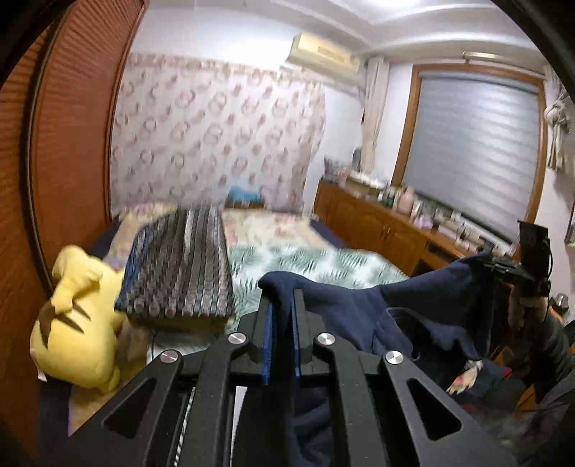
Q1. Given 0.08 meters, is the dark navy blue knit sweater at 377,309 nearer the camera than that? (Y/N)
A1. N

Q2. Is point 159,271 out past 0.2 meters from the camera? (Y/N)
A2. Y

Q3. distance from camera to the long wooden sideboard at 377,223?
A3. It's about 1.76 meters away.

